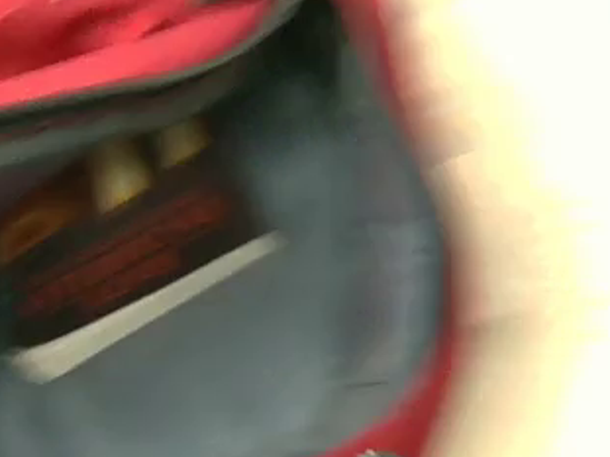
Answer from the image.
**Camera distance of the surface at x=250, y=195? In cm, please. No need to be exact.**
Approx. 40 centimetres.

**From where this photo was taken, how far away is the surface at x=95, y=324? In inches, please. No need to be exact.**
Approx. 16 inches.

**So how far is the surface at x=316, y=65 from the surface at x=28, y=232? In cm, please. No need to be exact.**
Approx. 17 centimetres.

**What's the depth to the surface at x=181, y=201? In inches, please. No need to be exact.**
Approx. 16 inches.

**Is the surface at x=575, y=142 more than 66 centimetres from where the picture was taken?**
No.

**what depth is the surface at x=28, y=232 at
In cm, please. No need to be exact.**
Approx. 43 centimetres.

